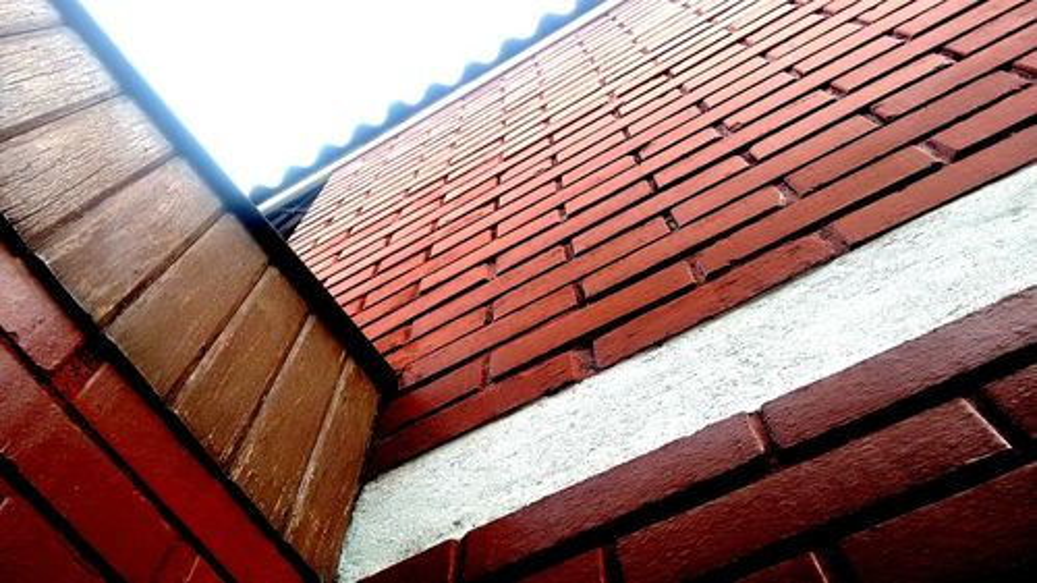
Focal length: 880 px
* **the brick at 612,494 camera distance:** 56 cm.
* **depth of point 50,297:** 50 cm.
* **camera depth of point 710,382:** 59 cm.
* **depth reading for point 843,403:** 52 cm.
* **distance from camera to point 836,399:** 52 cm.
